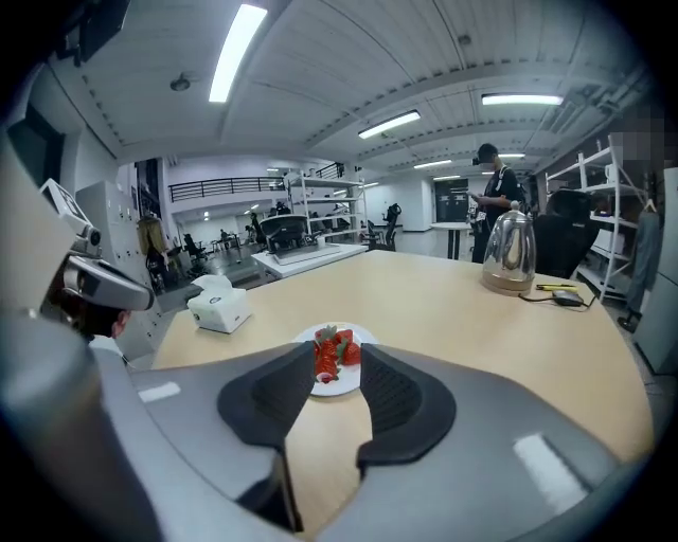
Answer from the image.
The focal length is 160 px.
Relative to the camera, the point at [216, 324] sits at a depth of 0.300 meters.
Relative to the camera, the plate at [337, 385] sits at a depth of 0.178 meters.
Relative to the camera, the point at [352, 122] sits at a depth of 2.263 meters.
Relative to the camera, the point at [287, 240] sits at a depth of 1.040 meters.
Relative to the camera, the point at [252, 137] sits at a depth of 2.448 meters.
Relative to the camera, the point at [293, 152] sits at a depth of 3.244 meters.
